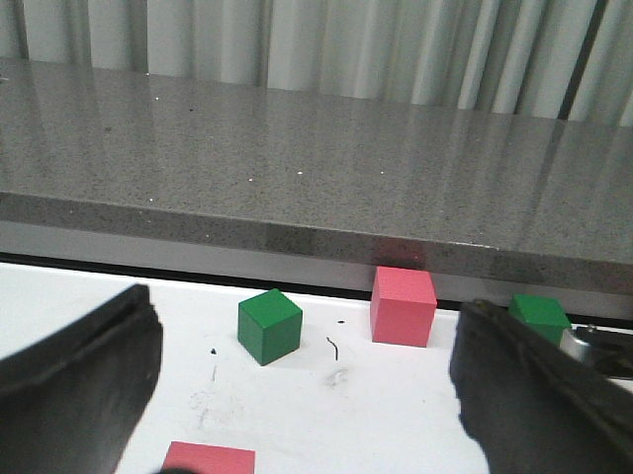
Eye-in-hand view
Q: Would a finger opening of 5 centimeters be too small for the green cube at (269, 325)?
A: yep
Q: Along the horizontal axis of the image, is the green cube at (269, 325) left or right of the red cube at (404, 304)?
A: left
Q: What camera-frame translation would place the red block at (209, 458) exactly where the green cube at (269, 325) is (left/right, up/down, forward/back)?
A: right 2.6 centimeters, then up 5.6 centimeters, then forward 14.2 centimeters
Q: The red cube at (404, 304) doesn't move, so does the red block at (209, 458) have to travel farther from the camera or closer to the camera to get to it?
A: farther
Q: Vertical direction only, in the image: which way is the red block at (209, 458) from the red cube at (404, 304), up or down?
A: down
